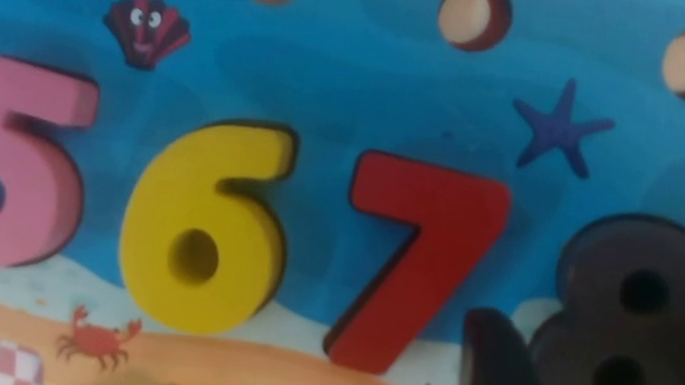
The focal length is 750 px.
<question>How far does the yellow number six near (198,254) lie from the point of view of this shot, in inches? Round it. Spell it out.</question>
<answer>Six inches.</answer>
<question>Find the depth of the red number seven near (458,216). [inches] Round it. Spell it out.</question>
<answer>Five inches.</answer>
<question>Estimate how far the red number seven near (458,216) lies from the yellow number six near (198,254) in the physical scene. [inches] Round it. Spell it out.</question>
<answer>Two inches.</answer>
